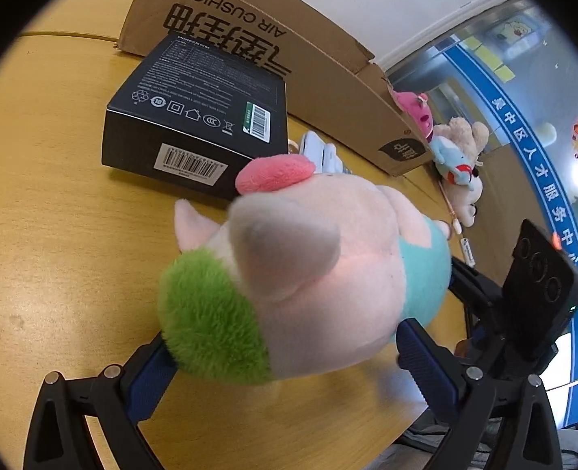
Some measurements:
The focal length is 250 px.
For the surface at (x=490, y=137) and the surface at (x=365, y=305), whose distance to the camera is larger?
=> the surface at (x=490, y=137)
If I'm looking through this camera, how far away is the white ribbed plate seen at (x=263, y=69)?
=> not found
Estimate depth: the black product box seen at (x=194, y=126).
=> 10.1 centimetres
